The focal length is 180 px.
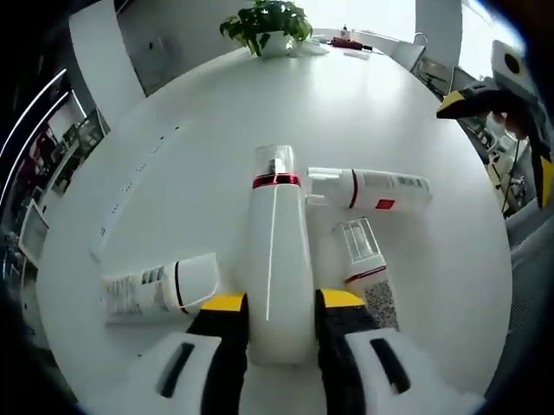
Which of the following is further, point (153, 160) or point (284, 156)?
point (153, 160)

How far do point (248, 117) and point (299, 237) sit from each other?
9.13 inches

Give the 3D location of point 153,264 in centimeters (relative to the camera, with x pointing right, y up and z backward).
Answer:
(-12.8, -5.8, -14.5)

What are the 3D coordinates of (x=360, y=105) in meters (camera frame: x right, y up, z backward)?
(0.142, 0.181, -0.263)

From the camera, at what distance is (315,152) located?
200 mm

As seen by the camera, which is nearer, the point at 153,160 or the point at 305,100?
the point at 153,160

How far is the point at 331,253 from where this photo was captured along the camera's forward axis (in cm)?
13.7

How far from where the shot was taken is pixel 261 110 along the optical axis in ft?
0.896

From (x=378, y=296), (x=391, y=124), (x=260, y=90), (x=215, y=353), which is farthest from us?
(x=260, y=90)

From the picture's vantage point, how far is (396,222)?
143mm

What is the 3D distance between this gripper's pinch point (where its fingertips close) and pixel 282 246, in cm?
3.2

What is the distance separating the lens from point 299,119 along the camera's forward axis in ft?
0.800

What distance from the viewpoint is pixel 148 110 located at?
0.439 m

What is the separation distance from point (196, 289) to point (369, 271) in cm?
11.6

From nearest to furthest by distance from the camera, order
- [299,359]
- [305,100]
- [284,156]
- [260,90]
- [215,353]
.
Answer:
[215,353]
[299,359]
[284,156]
[305,100]
[260,90]

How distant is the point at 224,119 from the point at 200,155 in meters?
0.091

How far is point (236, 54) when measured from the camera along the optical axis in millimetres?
790

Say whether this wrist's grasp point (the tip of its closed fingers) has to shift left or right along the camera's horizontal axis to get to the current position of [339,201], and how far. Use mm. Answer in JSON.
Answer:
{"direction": "right", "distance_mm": 53}

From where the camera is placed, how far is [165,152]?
247 millimetres

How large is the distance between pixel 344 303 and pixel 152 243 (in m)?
0.187

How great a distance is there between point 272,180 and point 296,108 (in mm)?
194

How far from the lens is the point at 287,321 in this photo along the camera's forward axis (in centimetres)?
8.2

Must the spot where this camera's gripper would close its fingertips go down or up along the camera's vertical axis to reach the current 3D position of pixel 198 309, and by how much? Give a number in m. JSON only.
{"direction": "down", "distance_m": 0.021}

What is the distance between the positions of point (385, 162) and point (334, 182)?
93 millimetres

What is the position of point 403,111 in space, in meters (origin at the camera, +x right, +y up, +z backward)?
(0.237, 0.185, -0.253)

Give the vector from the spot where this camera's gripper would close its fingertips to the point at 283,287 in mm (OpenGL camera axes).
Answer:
(4, 6, 30)

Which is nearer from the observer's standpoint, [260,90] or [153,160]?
[153,160]
